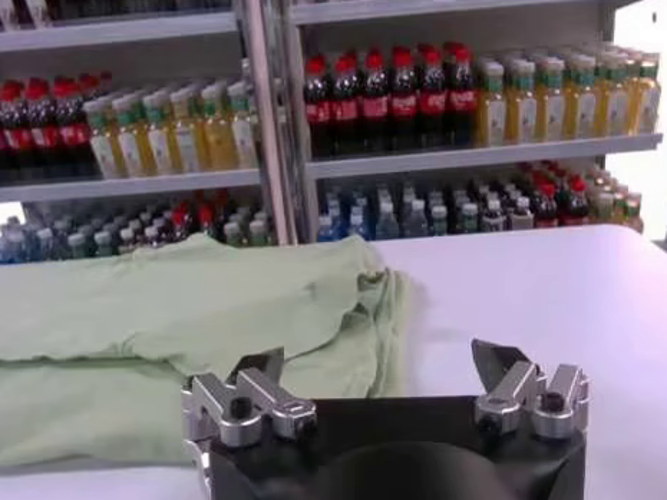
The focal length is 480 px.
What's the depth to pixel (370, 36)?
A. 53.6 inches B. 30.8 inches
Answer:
A. 53.6 inches
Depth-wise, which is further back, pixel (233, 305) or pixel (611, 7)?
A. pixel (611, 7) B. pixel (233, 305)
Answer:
A. pixel (611, 7)
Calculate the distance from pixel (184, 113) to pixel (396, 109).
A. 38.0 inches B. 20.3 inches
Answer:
B. 20.3 inches
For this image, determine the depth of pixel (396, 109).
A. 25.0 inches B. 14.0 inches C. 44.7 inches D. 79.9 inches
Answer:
C. 44.7 inches
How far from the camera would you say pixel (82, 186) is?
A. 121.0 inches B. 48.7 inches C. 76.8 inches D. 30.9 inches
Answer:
B. 48.7 inches
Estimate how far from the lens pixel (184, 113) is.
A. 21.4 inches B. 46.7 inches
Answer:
B. 46.7 inches
